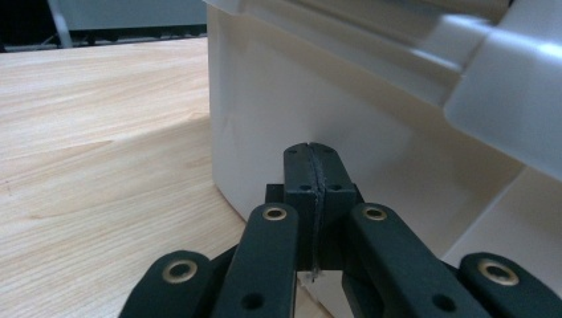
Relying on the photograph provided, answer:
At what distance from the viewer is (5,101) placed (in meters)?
0.236

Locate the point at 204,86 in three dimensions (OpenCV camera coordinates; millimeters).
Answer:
(-82, -78, 309)

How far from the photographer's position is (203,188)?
194 millimetres

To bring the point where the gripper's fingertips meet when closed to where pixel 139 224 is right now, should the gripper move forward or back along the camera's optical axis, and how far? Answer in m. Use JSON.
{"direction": "forward", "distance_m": 0.051}

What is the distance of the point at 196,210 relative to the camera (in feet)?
0.588

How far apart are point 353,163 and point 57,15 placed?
5.284ft

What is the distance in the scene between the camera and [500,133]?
0.154ft

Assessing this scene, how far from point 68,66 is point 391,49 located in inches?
13.64

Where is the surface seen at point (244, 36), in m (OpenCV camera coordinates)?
(-0.015, -0.049, 0.115)

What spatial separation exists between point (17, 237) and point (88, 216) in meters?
0.031

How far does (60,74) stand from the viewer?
0.927ft

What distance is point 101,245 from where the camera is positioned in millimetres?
151

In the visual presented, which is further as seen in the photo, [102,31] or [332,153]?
[102,31]

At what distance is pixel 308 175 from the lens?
8.3 centimetres

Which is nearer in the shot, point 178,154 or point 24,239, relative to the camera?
point 24,239

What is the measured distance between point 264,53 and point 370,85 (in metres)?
0.046

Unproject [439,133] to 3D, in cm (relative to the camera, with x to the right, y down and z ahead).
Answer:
(3.8, -0.6, 6.9)

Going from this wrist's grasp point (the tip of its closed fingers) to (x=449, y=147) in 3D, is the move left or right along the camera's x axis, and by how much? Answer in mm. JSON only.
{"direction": "right", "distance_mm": 31}

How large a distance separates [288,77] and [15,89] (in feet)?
0.924

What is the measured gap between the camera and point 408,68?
6.4 cm

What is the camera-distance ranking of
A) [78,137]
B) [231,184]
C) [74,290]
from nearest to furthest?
[74,290], [231,184], [78,137]

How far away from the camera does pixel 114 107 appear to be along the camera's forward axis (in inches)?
9.93

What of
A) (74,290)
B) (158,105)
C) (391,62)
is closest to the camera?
(391,62)

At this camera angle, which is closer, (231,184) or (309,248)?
(309,248)

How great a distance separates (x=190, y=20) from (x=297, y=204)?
72.50 inches

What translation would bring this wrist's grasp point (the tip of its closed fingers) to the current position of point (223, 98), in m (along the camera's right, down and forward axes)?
(-0.040, -0.040, 0.041)

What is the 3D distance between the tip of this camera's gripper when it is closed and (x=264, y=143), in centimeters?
3.0
